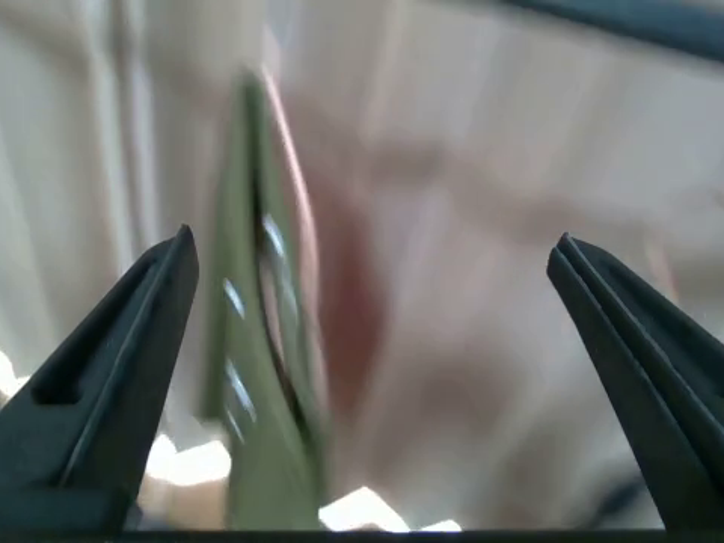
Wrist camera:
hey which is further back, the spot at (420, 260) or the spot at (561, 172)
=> The spot at (420, 260).
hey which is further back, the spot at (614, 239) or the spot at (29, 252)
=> The spot at (29, 252).
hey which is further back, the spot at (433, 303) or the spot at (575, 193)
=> The spot at (433, 303).
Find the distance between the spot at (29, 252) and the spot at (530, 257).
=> 66.5 centimetres.
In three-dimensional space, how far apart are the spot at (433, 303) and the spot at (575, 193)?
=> 21.2 centimetres.
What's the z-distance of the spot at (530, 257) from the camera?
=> 54.9 centimetres.
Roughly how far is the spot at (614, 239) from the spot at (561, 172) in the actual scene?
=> 10.1 centimetres.
